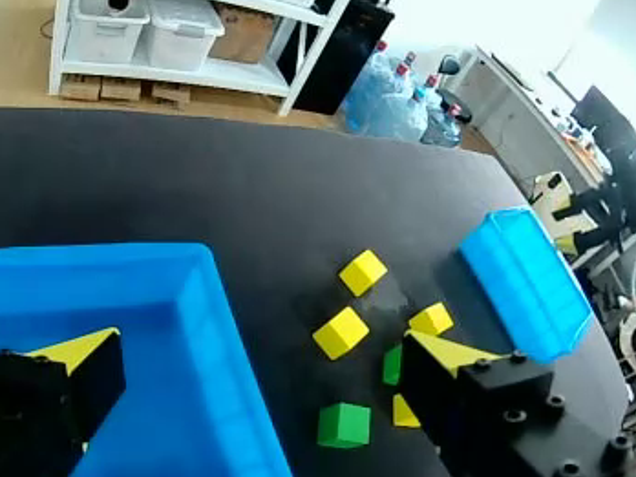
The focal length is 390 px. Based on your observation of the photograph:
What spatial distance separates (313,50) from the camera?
63.77 inches

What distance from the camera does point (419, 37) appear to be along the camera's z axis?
2392 millimetres

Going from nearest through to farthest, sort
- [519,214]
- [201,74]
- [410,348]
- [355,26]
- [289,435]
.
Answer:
[410,348]
[289,435]
[519,214]
[201,74]
[355,26]

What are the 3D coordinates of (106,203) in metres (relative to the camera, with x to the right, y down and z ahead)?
(-0.185, -0.028, 0.302)

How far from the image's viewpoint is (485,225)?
496 mm

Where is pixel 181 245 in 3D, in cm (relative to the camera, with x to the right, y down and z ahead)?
(-8.8, 0.6, 24.0)

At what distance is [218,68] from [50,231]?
5.095 feet

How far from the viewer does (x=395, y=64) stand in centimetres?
205.5

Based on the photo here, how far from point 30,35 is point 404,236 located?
6.403ft

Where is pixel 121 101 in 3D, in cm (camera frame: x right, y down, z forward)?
(-80.6, -56.2, 137.0)

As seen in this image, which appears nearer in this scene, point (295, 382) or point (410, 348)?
point (410, 348)

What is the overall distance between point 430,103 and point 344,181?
1.69 m

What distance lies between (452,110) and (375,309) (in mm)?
1995

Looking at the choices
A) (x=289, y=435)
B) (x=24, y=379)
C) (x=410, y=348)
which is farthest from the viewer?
(x=289, y=435)

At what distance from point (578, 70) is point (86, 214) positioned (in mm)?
3689

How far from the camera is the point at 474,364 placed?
0.08 metres

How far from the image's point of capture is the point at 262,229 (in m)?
0.38

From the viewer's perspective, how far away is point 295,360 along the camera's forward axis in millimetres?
312

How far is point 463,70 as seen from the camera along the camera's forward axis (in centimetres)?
278.1

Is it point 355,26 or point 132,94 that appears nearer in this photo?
point 132,94

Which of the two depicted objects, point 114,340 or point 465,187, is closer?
point 114,340

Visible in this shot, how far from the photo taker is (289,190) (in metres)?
0.43

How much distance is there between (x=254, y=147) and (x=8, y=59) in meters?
1.59
